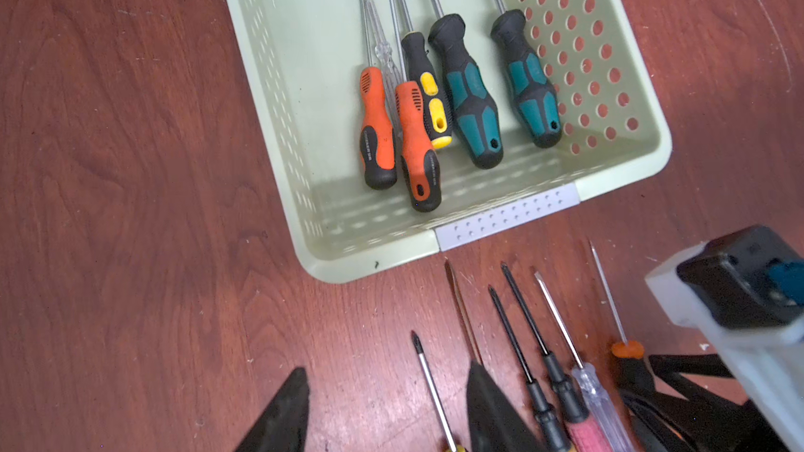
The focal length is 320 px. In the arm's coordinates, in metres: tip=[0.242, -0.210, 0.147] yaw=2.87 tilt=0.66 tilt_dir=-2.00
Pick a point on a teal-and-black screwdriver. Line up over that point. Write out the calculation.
Teal-and-black screwdriver: at (533, 96)
Spot straight below the gripper: (369, 301)
Error right in the image: about 0.115 m
Error up in the image: about 0.137 m
Image right, in the arm's axes = (cos(yaw), sin(yaw)) = (cos(2.87), sin(2.87)) = (-0.963, 0.268)
Image up, in the arm's axes = (-sin(yaw), cos(yaw)) = (-0.268, -0.963)
Move = error right * image right + error up * image up = 0.115 * (-0.963, 0.268) + 0.137 * (-0.268, -0.963) = (-0.147, -0.101) m
Target = tip + move = (0.242, -0.210) + (-0.147, -0.101) = (0.095, -0.311) m
Length of the move = sqrt((-0.147)^2 + (-0.101)^2) = 0.178 m
Lined up already (within 0.02 m)? 0.178 >= 0.02, so no
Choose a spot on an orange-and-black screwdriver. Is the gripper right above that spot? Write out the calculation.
Orange-and-black screwdriver: at (376, 134)
Spot straight below the gripper: (369, 301)
Error right in the image: about 0.002 m
Error up in the image: about 0.108 m
Image right, in the arm's axes = (cos(yaw), sin(yaw)) = (cos(2.87), sin(2.87)) = (-0.963, 0.268)
Image up, in the arm's axes = (-sin(yaw), cos(yaw)) = (-0.268, -0.963)
Move = error right * image right + error up * image up = 0.002 * (-0.963, 0.268) + 0.108 * (-0.268, -0.963) = (-0.031, -0.103) m
Target = tip + move = (0.242, -0.210) + (-0.031, -0.103) = (0.211, -0.313) m
Length of the move = sqrt((-0.031)^2 + (-0.103)^2) = 0.108 m
Lined up (within 0.02 m)? 0.108 >= 0.02, so no
